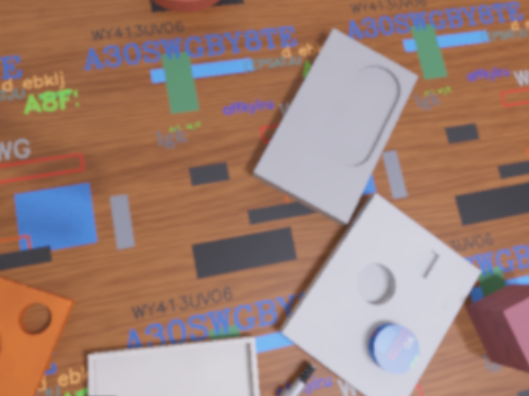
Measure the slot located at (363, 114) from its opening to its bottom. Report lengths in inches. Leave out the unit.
0.2
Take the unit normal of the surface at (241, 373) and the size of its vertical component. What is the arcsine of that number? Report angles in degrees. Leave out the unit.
90
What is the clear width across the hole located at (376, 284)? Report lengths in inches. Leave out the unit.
1.4
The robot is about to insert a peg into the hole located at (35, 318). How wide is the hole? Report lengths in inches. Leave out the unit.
1.0
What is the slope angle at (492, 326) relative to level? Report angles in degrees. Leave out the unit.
90
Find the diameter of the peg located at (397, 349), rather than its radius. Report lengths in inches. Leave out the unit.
1.5
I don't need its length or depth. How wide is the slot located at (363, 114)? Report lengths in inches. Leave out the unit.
1.8
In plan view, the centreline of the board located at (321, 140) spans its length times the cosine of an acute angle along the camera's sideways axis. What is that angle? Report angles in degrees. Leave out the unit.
62
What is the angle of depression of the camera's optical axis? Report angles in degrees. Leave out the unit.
77
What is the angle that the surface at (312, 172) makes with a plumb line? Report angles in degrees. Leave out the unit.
90
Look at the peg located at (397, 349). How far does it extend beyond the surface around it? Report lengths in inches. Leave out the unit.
0.5
